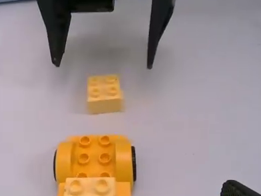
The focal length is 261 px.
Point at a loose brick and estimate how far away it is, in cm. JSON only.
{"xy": [104, 94], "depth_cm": 24.8}
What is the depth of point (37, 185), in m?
0.210
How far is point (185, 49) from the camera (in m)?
0.313
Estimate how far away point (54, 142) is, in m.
0.238
